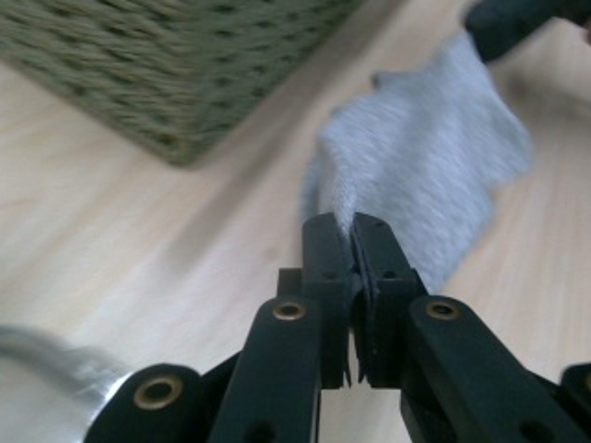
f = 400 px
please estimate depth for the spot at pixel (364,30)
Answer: 27.3 centimetres
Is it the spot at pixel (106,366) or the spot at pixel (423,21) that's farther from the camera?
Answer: the spot at pixel (423,21)
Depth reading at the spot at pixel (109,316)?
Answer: 13.6 centimetres
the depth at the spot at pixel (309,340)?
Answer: 6.3 centimetres
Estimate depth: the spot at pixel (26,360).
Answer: 12.1 centimetres
